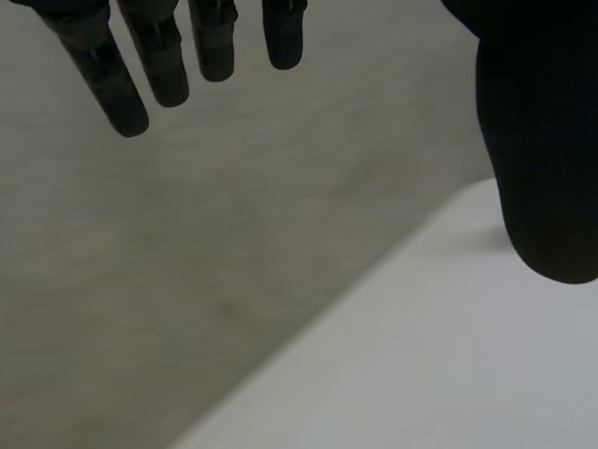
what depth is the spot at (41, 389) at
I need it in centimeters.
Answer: 51.7
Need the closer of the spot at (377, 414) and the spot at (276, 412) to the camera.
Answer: spot at (377, 414)
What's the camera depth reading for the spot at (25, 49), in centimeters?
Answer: 54.6
